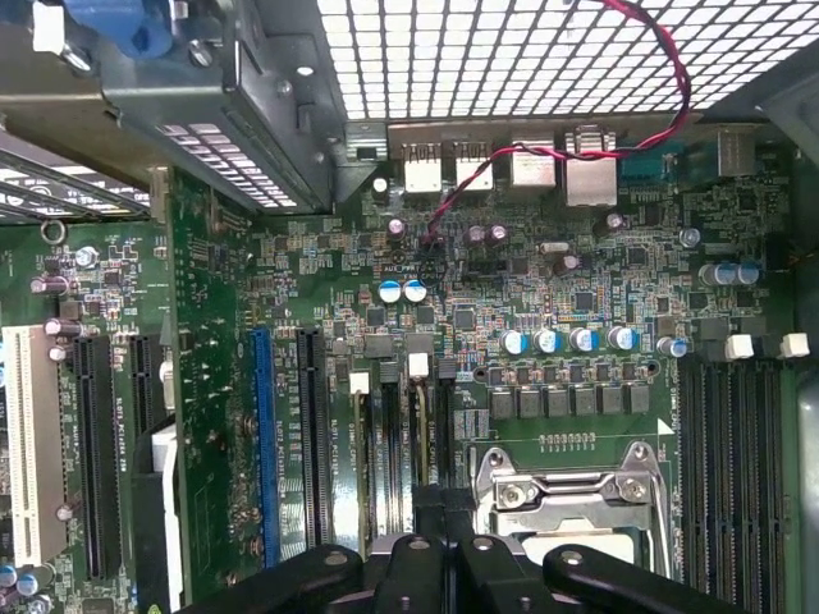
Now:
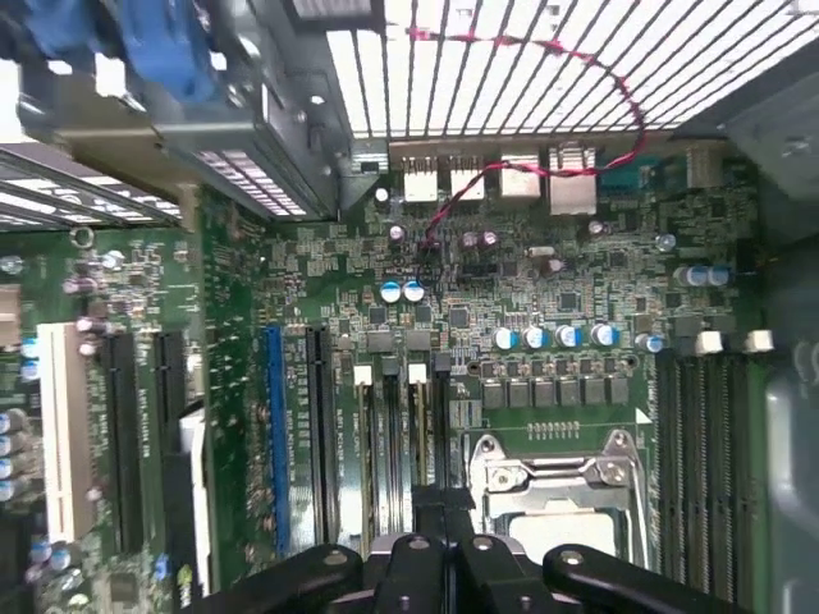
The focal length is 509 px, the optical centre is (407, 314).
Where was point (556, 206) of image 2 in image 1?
[572, 196]
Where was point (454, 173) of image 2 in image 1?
[460, 161]
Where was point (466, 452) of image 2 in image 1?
[472, 466]
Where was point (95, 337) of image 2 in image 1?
[66, 340]
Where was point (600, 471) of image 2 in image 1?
[619, 487]
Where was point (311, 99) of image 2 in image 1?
[298, 69]
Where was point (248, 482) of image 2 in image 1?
[232, 503]
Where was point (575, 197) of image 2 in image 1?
[593, 187]
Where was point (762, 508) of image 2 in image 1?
[795, 527]
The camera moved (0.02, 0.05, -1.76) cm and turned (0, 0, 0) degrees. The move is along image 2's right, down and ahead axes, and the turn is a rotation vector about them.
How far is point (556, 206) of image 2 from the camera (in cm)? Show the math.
Same point in image 1: (572, 196)
Lens distortion: small
With the camera's turn undone = (572, 196) rotated by (0, 0, 0) degrees = (572, 196)
Shift in x = 572 − 556 = 16 px
Pixels from centre = 572 − 407 = 165 px
Depth = (focal length × move right − pixels from centre × move ahead) / shift = (509 × 0.02 − 165 × (-1.76)) / 16 = (10.18 − (-290.4)) / 16 = 300.58 / 16 = 18.8 cm
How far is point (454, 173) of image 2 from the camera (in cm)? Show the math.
Same point in image 1: (460, 161)
Lens distortion: small
With the camera's turn undone = (460, 161) rotated by (0, 0, 0) degrees = (460, 161)
Shift in y = 161 − 173 = -12 px
Pixels from centre = 161 − 314 = -153 px
Depth = (focal length × move down − pixels from centre × move ahead) / shift = (509 × 0.05 − (-153) × (-1.76)) / (-12) = (25.45 − 269.28) / (-12) = -243.83 / (-12) = 20.3 cm
